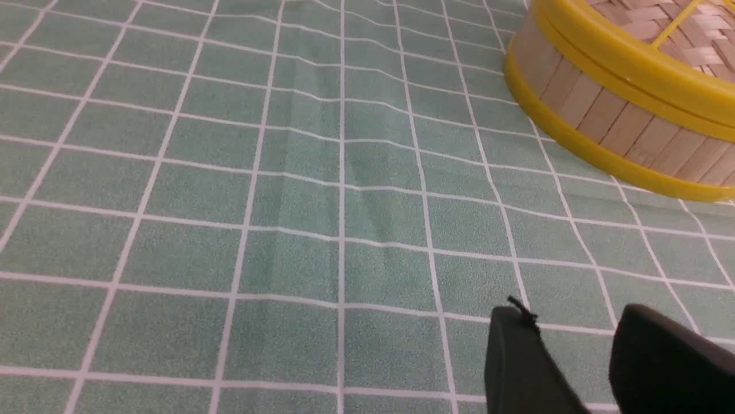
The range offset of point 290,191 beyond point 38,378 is 9 cm.
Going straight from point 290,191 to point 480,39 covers 26 cm.
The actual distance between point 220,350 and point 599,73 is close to 28 cm.
